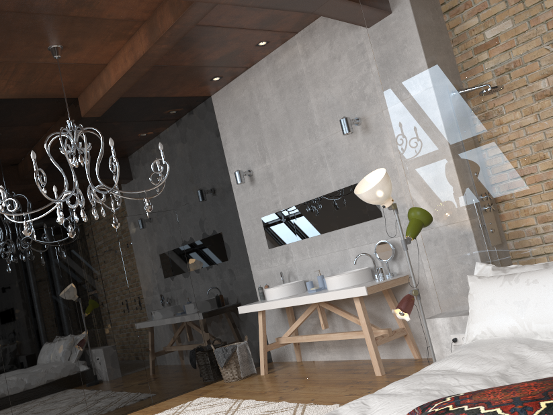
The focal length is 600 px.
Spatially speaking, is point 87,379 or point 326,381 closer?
point 326,381

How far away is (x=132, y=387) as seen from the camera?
241 inches

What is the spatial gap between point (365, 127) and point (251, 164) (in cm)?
187

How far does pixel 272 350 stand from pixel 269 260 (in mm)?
1109

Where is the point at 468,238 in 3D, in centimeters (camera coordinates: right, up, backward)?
(131, -21, -407)

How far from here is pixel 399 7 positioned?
4.28m

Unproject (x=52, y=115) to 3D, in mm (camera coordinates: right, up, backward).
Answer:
(-2344, 968, -6238)

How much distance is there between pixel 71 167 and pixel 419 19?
2942 mm

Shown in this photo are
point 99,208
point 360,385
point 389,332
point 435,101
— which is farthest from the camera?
point 99,208

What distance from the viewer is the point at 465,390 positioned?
8.45 feet

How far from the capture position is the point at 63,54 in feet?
17.4

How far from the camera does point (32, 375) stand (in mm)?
5582

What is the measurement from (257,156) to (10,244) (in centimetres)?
277

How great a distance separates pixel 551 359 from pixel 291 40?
438 centimetres

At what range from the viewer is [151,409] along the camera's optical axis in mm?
6001

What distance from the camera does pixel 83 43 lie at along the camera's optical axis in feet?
17.0

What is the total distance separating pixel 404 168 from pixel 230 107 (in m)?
3.27

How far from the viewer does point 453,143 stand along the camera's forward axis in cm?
407

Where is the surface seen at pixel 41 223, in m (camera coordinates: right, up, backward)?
(-2.33, -0.16, -5.93)

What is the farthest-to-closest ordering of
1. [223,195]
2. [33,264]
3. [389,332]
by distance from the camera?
[223,195] > [33,264] > [389,332]

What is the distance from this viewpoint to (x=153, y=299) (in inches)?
254

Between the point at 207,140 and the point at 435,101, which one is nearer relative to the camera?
the point at 435,101
